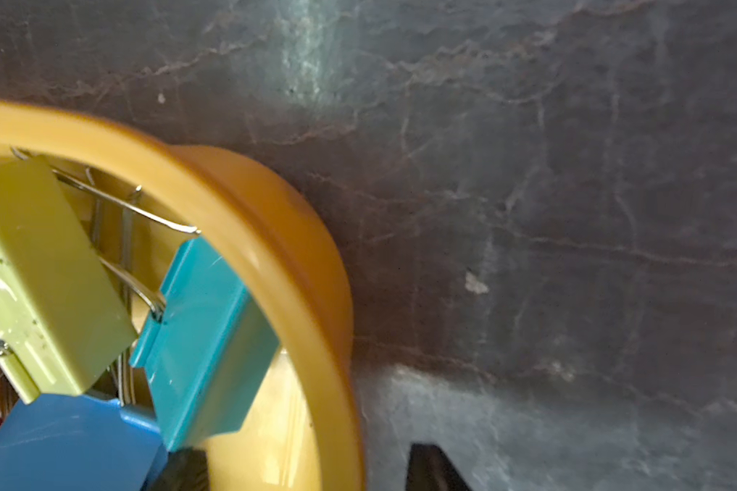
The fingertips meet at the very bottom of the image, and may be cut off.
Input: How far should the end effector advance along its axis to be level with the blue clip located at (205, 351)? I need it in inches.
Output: 0.8 inches
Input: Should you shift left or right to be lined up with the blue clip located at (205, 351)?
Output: Left
